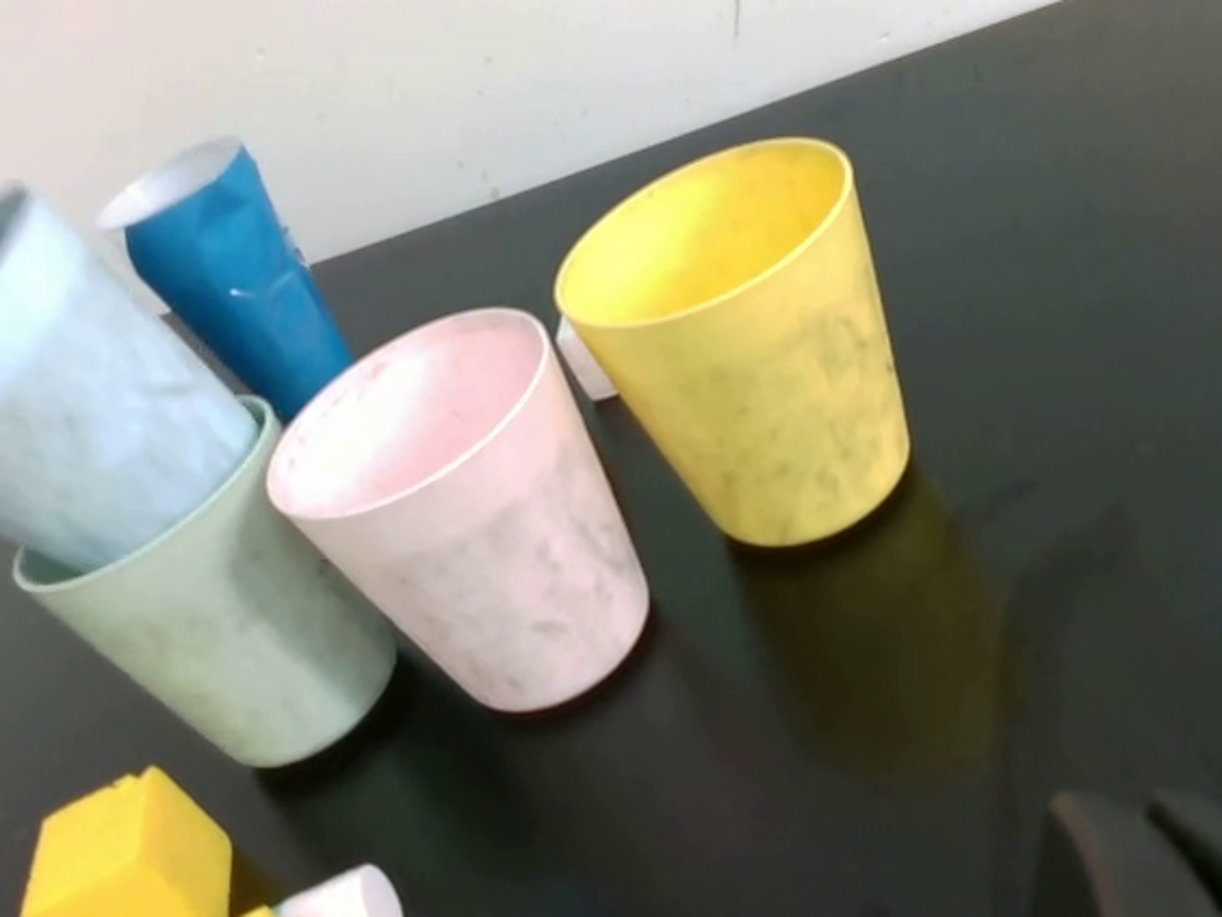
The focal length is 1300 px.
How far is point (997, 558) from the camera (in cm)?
30.4
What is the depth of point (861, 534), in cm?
32.9
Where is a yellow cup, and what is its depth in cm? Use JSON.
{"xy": [757, 345], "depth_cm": 28.5}
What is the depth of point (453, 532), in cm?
28.1
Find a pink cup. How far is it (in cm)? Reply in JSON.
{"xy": [475, 508], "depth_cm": 27.9}
